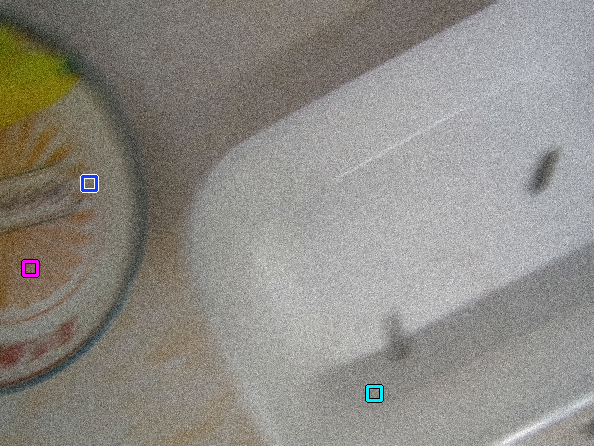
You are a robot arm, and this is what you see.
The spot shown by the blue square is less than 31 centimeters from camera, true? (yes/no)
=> Yes.
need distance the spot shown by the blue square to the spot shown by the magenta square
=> 6.0 centimeters.
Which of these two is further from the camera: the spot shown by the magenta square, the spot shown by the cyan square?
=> The spot shown by the magenta square.
